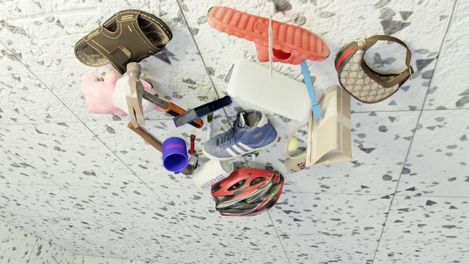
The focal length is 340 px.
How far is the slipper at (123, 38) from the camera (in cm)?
74.1
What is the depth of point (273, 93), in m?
0.76
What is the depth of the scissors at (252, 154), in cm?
100.3
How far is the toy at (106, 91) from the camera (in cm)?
88.6
